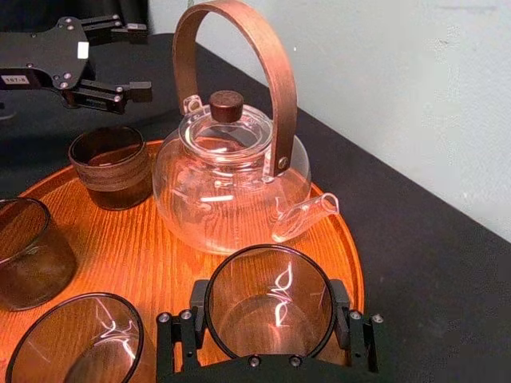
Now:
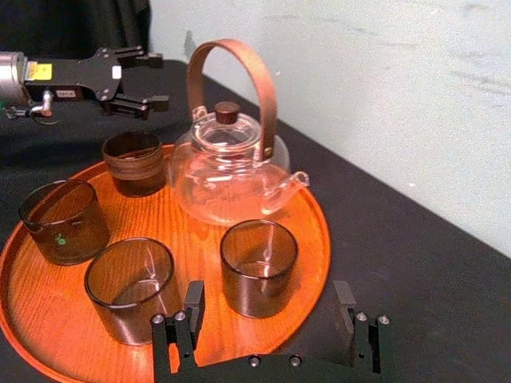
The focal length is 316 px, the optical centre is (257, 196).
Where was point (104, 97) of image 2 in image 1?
[64, 85]
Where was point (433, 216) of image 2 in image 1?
[497, 240]
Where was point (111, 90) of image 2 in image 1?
[74, 75]
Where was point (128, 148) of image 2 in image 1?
[104, 149]
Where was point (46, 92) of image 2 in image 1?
out of view
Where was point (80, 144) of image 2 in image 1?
[57, 138]
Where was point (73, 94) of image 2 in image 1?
[25, 80]
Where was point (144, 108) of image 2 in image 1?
[118, 98]
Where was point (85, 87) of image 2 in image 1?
[40, 71]
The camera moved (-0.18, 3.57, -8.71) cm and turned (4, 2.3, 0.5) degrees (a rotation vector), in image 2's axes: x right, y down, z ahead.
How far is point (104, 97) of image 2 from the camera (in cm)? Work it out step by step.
In image 1: (64, 85)
Lens distortion: small
With the camera's turn undone = (64, 85) rotated by (-4, -2.3, -0.5) degrees = (50, 108)
Disparity in x = 50 - 104 = -54 px
Pixels from centre = 50 - 257 = -207 px
Depth = (focal length * move right - pixels from centre * move ahead) / disparity = (316 * (-0.18) - (-207) * (-8.71)) / (-54) = (-56.88 - 1802.97) / (-54) = -1859.85 / (-54) = 34.4 cm
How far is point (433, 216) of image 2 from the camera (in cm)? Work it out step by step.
In image 1: (497, 240)
Lens distortion: small
With the camera's turn undone = (497, 240) rotated by (-4, -2.3, -0.5) degrees = (481, 259)
Disparity in x = 481 - 433 = 48 px
Pixels from centre = 481 - 257 = 224 px
Depth = (focal length * move right - pixels from centre * move ahead) / disparity = (316 * (-0.18) - 224 * (-8.71)) / 48 = (-56.88 - (-1951.04)) / 48 = 1894.16 / 48 = 39.5 cm
